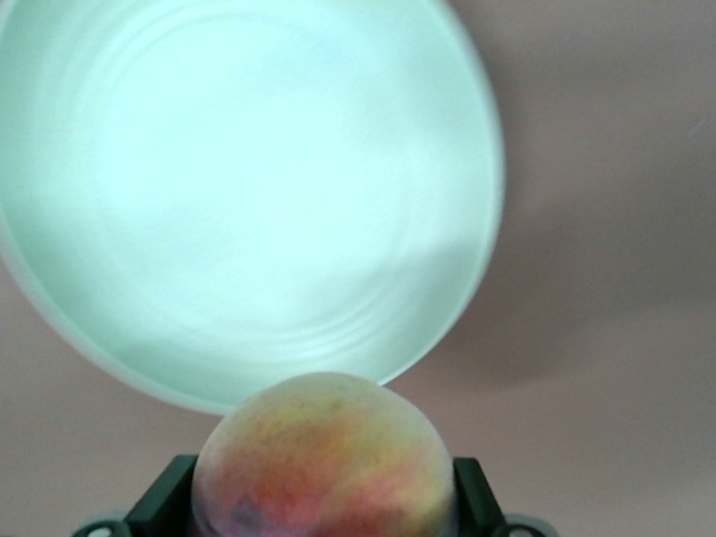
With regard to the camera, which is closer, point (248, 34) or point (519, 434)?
point (248, 34)

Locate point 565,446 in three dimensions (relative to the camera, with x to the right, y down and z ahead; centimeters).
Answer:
(12.2, 10.5, 29.4)

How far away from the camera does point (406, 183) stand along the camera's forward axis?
0.796 ft

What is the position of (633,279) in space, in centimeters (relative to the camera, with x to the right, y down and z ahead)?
(14.0, 0.6, 25.6)

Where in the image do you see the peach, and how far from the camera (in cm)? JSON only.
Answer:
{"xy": [320, 492], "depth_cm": 11.3}

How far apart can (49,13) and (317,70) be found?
10.9 centimetres

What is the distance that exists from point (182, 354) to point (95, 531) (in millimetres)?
167

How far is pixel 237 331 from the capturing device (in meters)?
0.272

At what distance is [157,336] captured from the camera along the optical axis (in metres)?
0.268

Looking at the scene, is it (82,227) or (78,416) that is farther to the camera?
(78,416)

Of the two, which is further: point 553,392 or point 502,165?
point 553,392

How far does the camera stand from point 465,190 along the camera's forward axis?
233 millimetres

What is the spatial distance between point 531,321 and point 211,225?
172 millimetres

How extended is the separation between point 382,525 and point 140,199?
20.1 centimetres

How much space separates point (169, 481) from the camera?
134 mm

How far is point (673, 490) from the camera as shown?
30.0 cm

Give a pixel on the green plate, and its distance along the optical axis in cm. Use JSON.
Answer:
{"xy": [241, 170], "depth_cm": 24.5}

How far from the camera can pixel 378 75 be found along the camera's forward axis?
8.92 inches

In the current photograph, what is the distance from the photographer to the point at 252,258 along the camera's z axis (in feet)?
0.853
